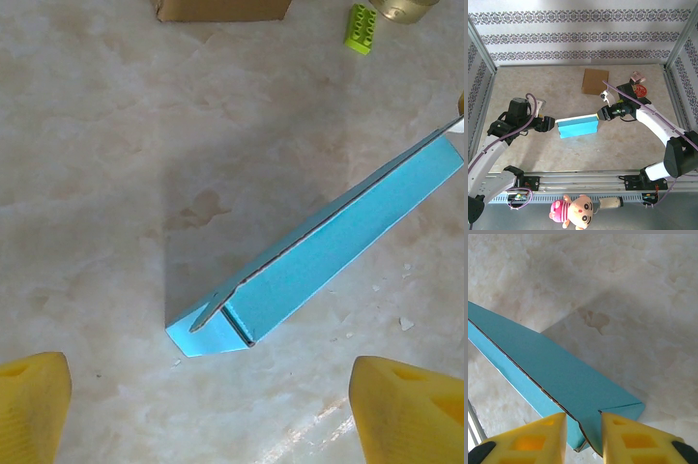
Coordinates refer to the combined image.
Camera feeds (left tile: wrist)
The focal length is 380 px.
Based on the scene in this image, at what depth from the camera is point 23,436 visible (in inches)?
2.75

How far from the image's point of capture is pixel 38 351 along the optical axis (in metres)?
0.252

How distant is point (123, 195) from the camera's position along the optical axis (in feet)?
1.013

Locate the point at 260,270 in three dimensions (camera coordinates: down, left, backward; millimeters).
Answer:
(18, -13, -179)

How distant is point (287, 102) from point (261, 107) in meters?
0.032

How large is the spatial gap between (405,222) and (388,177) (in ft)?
0.662

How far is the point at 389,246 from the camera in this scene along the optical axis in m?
0.384

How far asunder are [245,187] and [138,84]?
13.8 centimetres

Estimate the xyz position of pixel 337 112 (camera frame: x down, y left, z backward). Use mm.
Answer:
(-130, -114, -421)

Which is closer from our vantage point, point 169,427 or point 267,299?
point 267,299

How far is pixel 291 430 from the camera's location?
29.4 centimetres

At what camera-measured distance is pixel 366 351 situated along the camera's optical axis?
338 millimetres

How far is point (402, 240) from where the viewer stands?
39.2 cm

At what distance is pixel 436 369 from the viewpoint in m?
0.356

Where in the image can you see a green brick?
(361, 27)

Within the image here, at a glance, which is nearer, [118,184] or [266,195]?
[118,184]

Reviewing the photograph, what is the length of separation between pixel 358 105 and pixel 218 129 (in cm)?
17.8

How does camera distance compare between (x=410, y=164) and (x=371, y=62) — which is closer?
(x=410, y=164)
